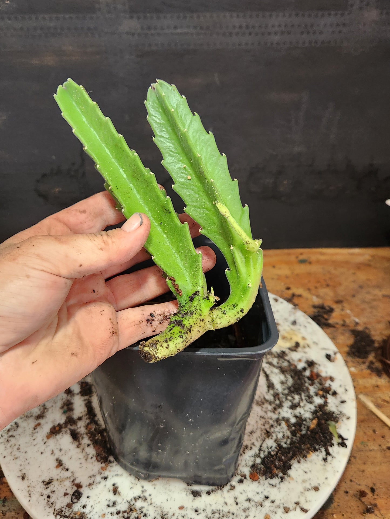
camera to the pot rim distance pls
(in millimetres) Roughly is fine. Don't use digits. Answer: Two hundred sixteen millimetres
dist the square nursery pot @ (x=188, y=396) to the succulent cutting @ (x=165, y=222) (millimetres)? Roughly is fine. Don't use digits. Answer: Ninety-three millimetres
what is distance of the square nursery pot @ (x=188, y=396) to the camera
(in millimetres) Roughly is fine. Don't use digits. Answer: Two hundred thirty-eight millimetres
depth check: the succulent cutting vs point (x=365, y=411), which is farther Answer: Point (x=365, y=411)
